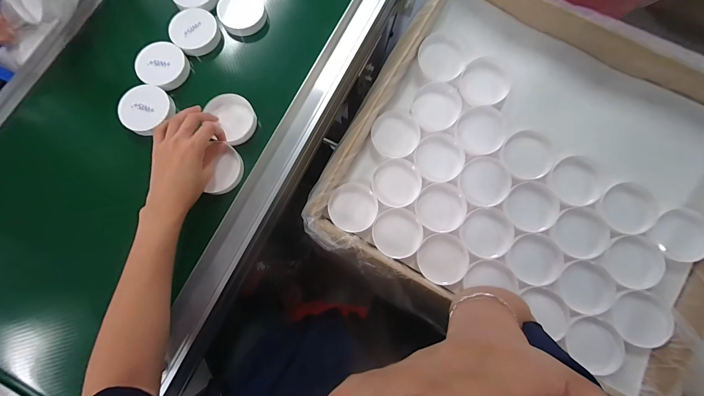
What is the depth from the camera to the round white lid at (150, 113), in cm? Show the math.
Edge pixels: (125, 127), (164, 90)
Physical size parallel to the image plane ≈ 8.4 cm
Size in pixels = √((164 - 125)² + (127 - 90)²) = 54 px
Focal length ≈ 300 px
Depth = focal length · physical size / size in pixels = 300 · 8.4 / 54 = 46.7 cm
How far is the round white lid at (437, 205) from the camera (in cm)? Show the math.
Edge pixels: (414, 208), (467, 208)
Physical size parallel to the image plane ≈ 8.2 cm
Size in pixels = 467 - 414 = 53 px
Depth = focal length · physical size / size in pixels = 300 · 8.2 / 53 = 46.4 cm
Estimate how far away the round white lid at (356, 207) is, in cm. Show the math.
Edge pixels: (327, 207), (378, 207)
Physical size parallel to the image plane ≈ 8.1 cm
Size in pixels = 378 - 327 = 51 px
Depth = focal length · physical size / size in pixels = 300 · 8.1 / 51 = 47.6 cm
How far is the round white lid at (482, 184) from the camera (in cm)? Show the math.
Edge pixels: (459, 181), (511, 181)
Physical size parallel to the image plane ≈ 8.2 cm
Size in pixels = 511 - 459 = 52 px
Depth = focal length · physical size / size in pixels = 300 · 8.2 / 52 = 47.3 cm
